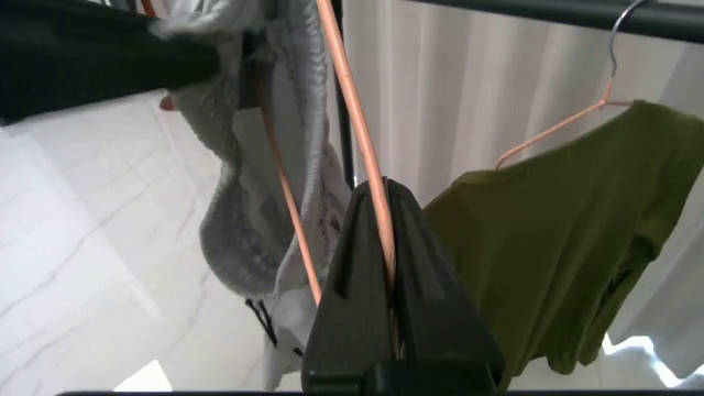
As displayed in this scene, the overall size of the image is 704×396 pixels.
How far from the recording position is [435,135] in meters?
1.364

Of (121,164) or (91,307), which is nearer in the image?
(91,307)

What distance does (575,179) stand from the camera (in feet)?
1.358

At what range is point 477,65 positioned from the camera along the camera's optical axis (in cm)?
112.4

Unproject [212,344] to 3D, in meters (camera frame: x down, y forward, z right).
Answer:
(0.542, 1.301, -0.493)

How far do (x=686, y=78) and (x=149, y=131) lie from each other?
292.2cm

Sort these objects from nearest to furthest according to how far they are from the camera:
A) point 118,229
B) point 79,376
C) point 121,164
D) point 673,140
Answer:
point 673,140, point 79,376, point 118,229, point 121,164

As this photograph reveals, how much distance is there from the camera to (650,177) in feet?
1.361

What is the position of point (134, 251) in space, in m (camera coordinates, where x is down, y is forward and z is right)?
(0.259, 1.697, -1.018)

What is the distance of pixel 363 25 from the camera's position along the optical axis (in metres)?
1.365

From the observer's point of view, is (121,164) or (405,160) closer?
(405,160)

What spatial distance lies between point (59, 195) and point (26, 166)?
0.558 meters

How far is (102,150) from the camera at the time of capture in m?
2.476

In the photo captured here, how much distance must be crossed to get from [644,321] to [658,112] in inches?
38.61

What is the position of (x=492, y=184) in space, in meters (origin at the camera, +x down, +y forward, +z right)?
(-0.015, 0.401, 0.164)

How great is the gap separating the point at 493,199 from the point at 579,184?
0.351 ft

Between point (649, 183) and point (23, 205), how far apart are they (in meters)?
2.734

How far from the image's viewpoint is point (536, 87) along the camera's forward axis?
1016 mm

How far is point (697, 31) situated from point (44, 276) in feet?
7.121

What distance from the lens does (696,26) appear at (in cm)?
27.0

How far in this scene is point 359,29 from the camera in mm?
1381

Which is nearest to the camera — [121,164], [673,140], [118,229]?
[673,140]

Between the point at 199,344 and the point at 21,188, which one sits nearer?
the point at 199,344
